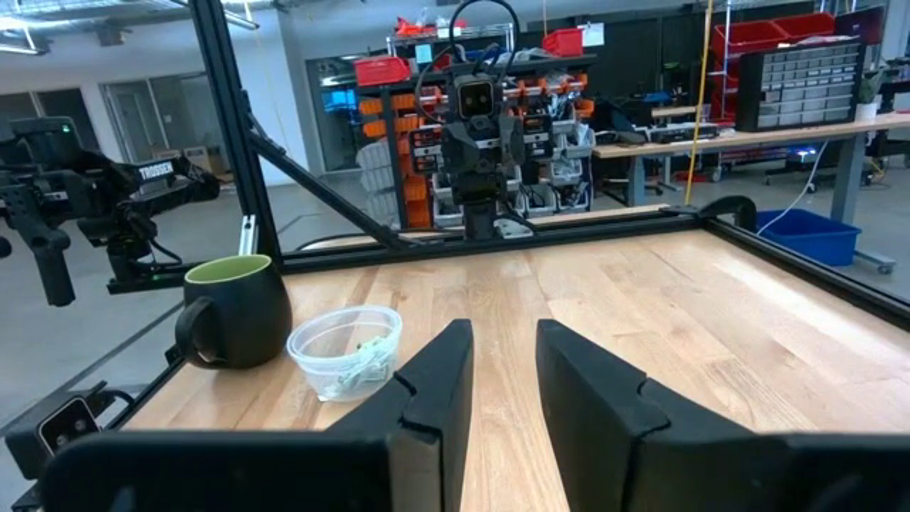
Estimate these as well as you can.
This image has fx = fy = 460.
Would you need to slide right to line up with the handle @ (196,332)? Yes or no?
no
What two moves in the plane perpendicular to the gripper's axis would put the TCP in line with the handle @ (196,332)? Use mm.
The in-plane displacement from the gripper axis to the handle @ (196,332) amounts to 253 mm to the left and 157 mm down.
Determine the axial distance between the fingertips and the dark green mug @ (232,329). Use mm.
Along where the gripper points, the separation between its tips and the dark green mug @ (232,329) is 297 mm.
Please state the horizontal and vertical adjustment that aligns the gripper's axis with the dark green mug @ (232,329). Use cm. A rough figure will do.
To center the dark green mug @ (232,329) on the tool axis, the gripper moves 23 cm to the left and 17 cm down.
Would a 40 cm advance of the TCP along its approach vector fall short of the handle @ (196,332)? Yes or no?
no
